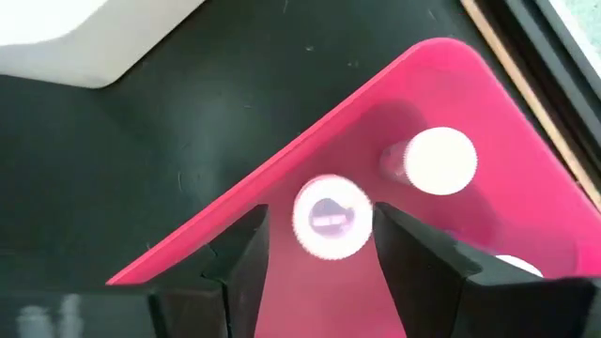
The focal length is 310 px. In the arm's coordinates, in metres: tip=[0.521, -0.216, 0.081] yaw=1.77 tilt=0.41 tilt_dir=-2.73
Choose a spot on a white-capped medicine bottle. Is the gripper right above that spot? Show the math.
White-capped medicine bottle: pixel (331, 217)
Going straight down, the gripper lands at: (327, 218)
Gap right in the image ≈ 0.002 m
Gap up in the image ≈ 0.001 m
Image right, in the arm's axes = (cos(yaw), sin(yaw)) = (cos(1.77), sin(1.77)) = (-0.198, 0.980)
Image up, in the arm's axes = (-sin(yaw), cos(yaw)) = (-0.980, -0.198)
Move = gap right × image right + gap up × image up = 0.002 × (-0.198, 0.980) + 0.001 × (-0.980, -0.198) = (-0.001, 0.002) m
New position = tip + move = (0.521, -0.216) + (-0.001, 0.002) = (0.520, -0.214) m
Length of the move = √((-0.001)² + 0.002²) = 0.002 m
Lined up (within 0.02 m)? 0.002 < 0.02, so yes
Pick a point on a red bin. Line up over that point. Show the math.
Red bin: pixel (310, 160)
Going straight down, the gripper lands at: (327, 218)
Gap right in the image ≈ -0.009 m
Gap up in the image ≈ 0.025 m
Image right, in the arm's axes = (cos(yaw), sin(yaw)) = (cos(1.77), sin(1.77)) = (-0.198, 0.980)
Image up, in the arm's axes = (-sin(yaw), cos(yaw)) = (-0.980, -0.198)
Move = gap right × image right + gap up × image up = -0.009 × (-0.198, 0.980) + 0.025 × (-0.980, -0.198) = (-0.023, -0.014) m
New position = tip + move = (0.521, -0.216) + (-0.023, -0.014) = (0.498, -0.230) m
Length of the move = √((-0.023)² + (-0.014)²) = 0.027 m
Lined up before the move (within 0.02 m)? 0.027 ≥ 0.02, so no
